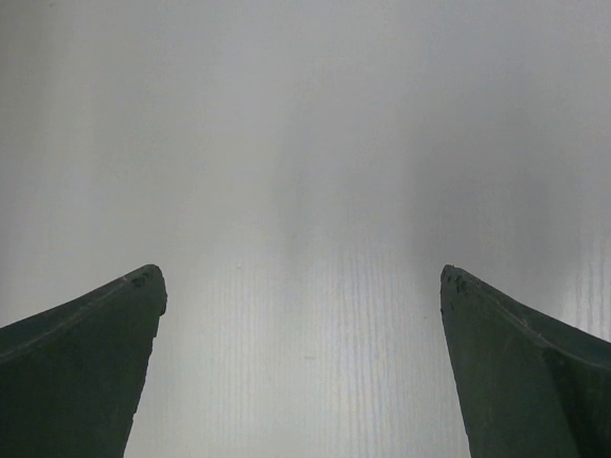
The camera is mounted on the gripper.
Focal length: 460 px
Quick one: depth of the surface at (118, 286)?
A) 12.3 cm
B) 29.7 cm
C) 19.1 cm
A
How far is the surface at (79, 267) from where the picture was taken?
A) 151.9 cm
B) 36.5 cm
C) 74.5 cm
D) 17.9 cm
B
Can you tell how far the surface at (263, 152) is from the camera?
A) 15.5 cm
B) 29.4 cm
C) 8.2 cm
B
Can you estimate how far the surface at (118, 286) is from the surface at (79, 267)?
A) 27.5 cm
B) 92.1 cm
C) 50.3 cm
A
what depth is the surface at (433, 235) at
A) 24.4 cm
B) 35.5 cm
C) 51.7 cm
A
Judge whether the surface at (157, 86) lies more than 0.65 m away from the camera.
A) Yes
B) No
B
